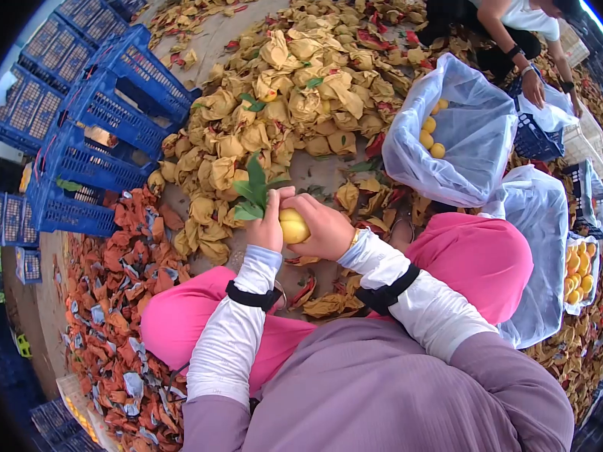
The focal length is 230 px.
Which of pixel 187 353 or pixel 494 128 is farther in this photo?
pixel 494 128

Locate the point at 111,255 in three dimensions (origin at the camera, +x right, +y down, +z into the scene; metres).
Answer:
(-0.779, 0.114, 0.701)

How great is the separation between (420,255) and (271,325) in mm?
371

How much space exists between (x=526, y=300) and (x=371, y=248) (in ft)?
2.081

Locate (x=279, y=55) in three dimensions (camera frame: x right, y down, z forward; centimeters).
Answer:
(-6.6, -47.0, 50.9)

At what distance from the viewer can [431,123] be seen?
2.163 ft

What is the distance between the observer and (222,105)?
0.620 meters

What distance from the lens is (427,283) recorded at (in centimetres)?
30.4

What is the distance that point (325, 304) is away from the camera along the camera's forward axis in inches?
26.76

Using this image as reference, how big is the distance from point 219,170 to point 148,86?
1.515 ft

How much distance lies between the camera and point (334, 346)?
32.6 centimetres

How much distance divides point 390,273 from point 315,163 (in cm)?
55.5

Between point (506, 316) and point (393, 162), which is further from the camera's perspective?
point (393, 162)

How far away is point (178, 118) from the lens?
821 mm

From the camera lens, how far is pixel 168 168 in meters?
0.766

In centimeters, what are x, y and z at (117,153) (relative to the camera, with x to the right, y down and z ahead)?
(-94.6, -37.3, 85.8)

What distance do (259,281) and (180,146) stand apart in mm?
733

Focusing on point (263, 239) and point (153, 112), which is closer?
point (263, 239)

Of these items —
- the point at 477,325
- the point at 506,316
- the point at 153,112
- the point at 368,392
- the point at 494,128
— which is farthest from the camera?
the point at 153,112

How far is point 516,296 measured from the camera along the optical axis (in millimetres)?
245

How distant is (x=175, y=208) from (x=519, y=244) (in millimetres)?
1022

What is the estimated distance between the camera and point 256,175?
1.096 feet

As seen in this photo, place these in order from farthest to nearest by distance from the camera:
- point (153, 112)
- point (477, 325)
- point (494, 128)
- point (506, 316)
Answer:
point (153, 112)
point (494, 128)
point (506, 316)
point (477, 325)
